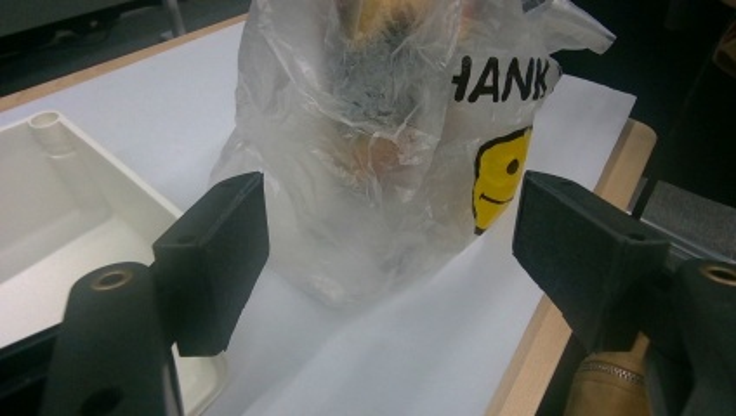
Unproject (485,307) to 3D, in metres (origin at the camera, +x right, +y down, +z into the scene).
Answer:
(0.083, 0.071, 0.268)

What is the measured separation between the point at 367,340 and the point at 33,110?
41.1cm

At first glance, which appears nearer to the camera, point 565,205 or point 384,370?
point 565,205

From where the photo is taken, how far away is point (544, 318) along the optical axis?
10.46 inches

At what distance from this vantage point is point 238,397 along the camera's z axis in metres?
0.219

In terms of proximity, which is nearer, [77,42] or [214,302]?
[214,302]

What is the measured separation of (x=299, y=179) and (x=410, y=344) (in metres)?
0.129

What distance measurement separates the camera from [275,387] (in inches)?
8.81

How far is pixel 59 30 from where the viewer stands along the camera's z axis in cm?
170.1

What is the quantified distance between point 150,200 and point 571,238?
21.4 cm

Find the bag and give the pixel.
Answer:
(382, 148)

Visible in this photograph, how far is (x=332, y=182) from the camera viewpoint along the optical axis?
0.693 ft

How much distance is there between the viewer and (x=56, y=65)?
1608 mm

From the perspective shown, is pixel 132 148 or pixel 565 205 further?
pixel 132 148

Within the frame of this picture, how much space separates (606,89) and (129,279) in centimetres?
56.2

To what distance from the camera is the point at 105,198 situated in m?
0.287

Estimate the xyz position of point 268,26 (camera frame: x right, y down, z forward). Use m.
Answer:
(-0.051, -0.094, 0.193)

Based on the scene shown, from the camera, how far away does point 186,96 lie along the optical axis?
414 millimetres
